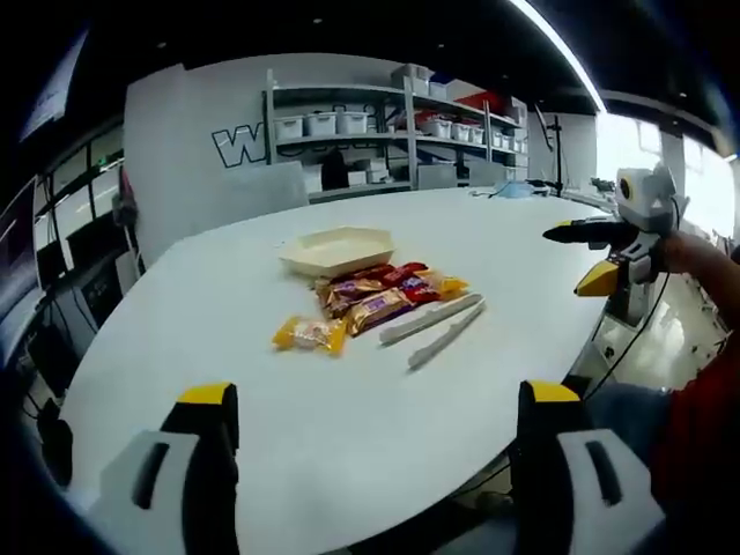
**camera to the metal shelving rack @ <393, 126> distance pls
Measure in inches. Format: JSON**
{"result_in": 102.0}

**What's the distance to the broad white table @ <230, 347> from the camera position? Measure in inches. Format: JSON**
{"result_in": 9.4}

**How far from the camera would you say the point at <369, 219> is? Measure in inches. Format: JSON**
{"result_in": 29.4}

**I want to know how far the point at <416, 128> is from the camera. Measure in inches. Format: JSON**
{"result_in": 103.4}

